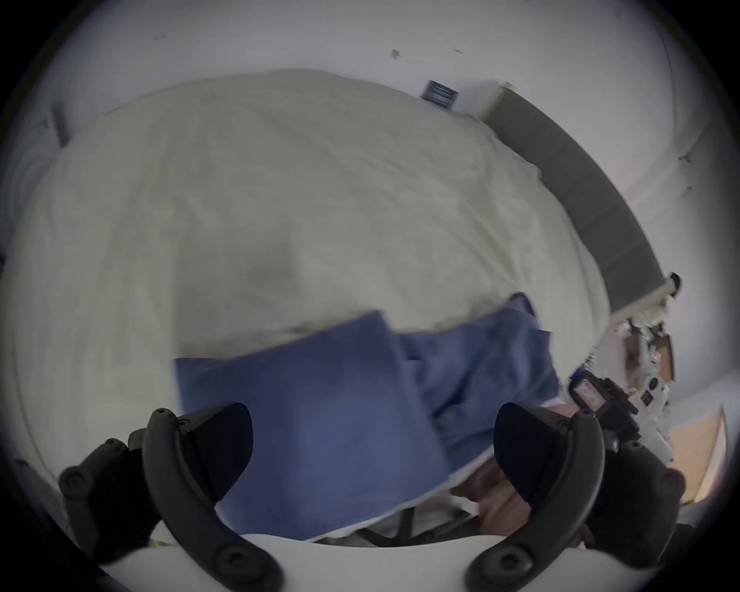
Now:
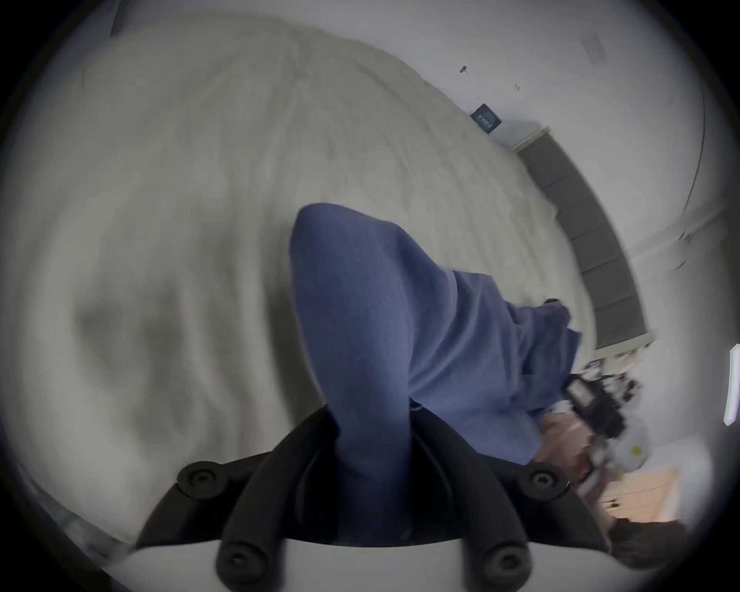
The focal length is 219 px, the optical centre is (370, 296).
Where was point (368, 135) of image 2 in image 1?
[255, 211]
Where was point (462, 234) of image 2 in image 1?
[374, 266]
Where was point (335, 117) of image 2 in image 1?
[223, 211]
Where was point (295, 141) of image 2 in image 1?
[191, 261]
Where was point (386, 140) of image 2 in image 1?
[276, 206]
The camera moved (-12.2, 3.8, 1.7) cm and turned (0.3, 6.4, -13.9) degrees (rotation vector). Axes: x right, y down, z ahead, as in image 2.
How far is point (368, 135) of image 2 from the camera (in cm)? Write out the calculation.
Match in image 1: (255, 211)
Lens distortion: too large to triangulate
Estimated depth ≈ 18.2 cm
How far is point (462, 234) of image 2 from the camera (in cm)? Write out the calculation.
Match in image 1: (374, 266)
Lens distortion: too large to triangulate
Estimated depth ≈ 23.5 cm
